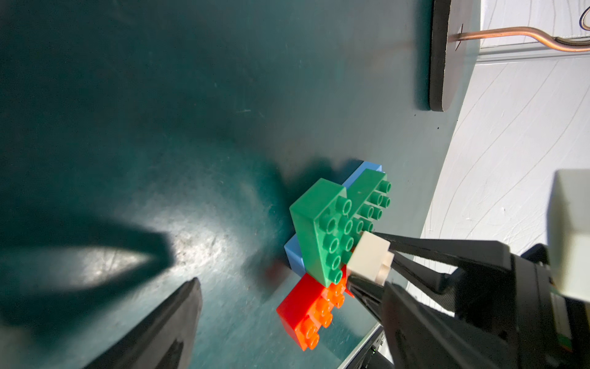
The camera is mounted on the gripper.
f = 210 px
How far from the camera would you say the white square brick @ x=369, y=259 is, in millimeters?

Roughly 145 millimeters

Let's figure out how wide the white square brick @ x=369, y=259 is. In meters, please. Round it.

Roughly 0.03 meters

